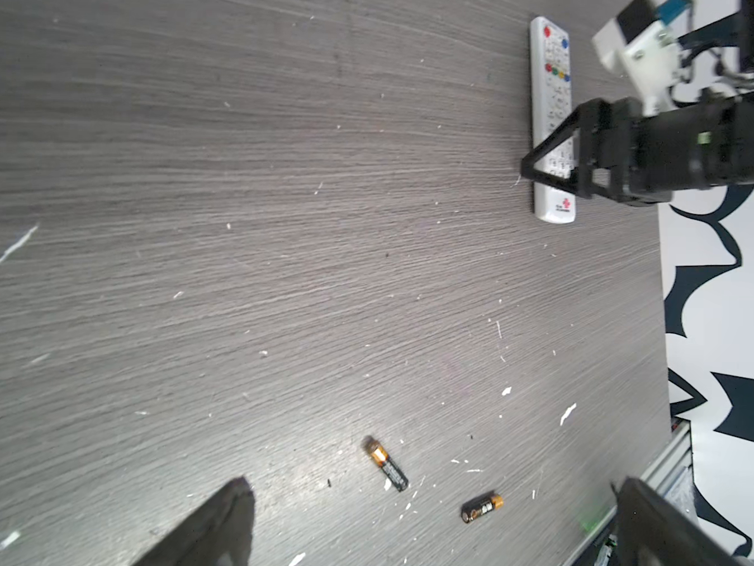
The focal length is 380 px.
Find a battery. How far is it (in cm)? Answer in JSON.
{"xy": [374, 449], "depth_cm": 26.5}
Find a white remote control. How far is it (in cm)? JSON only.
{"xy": [549, 41], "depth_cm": 36.6}
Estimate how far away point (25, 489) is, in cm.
16.5
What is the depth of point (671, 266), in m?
0.636
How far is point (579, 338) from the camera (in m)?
0.440
